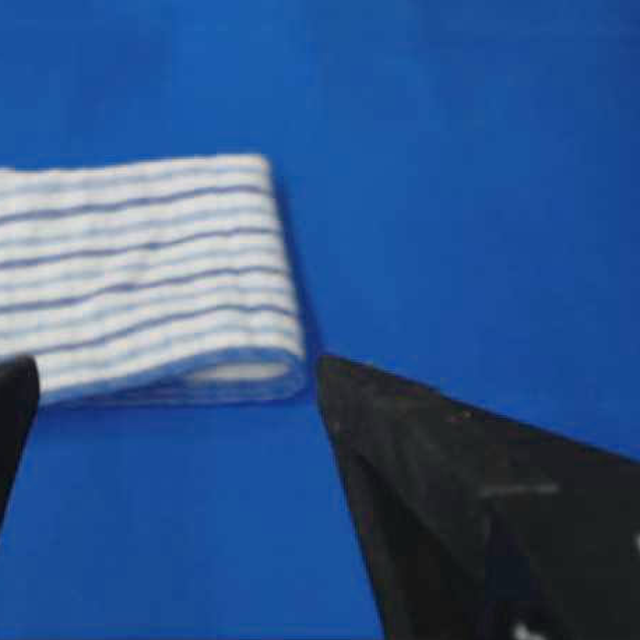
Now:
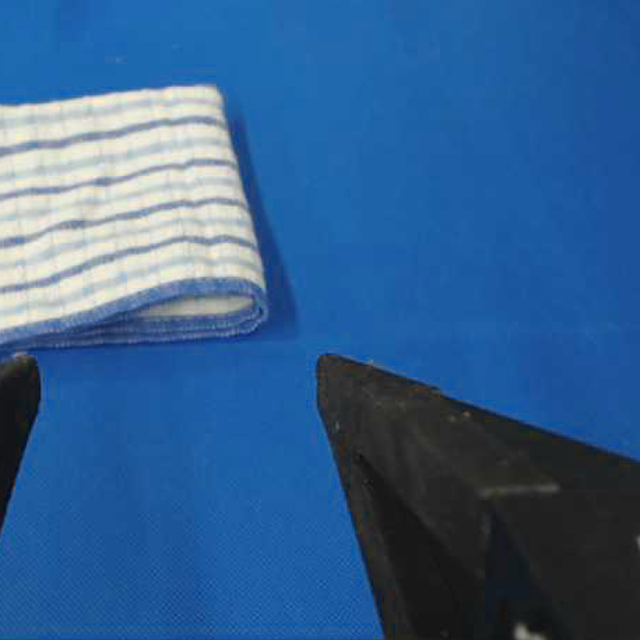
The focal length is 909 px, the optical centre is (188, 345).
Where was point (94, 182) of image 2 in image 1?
[142, 246]
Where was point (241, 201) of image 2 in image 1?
[283, 270]
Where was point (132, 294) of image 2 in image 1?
[176, 358]
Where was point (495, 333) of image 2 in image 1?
[526, 407]
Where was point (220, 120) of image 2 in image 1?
[265, 189]
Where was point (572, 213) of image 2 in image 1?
[606, 289]
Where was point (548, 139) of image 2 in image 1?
[585, 214]
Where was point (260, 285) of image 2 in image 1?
[298, 354]
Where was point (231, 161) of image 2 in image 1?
[275, 229]
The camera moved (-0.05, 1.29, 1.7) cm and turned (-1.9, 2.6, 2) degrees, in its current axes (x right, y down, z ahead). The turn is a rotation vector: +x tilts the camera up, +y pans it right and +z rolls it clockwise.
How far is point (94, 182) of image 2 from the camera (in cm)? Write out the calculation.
In image 1: (142, 246)
Lens distortion: small
Corrected for the turn = (142, 246) rotated by (1.9, -2.6, -2) degrees = (96, 217)
Parallax in y = 217 - 182 = 35 px
Pixels from centre = 217 - 345 = -128 px
Depth = (focal length * move down - pixels from centre * move ahead) / parallax = (909 * 1.29 - (-128) * 1.7) / 35 = (1172.61 - (-217.6)) / 35 = 1390.21 / 35 = 39.7 cm
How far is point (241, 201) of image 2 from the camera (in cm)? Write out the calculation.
In image 1: (283, 270)
Lens distortion: small
Corrected for the turn = (283, 270) rotated by (1.9, -2.6, -2) degrees = (239, 237)
Parallax in y = 237 - 201 = 36 px
Pixels from centre = 237 - 345 = -108 px
Depth = (focal length * move down - pixels from centre * move ahead) / parallax = (909 * 1.29 - (-108) * 1.7) / 36 = (1172.61 - (-183.6)) / 36 = 1356.21 / 36 = 37.7 cm
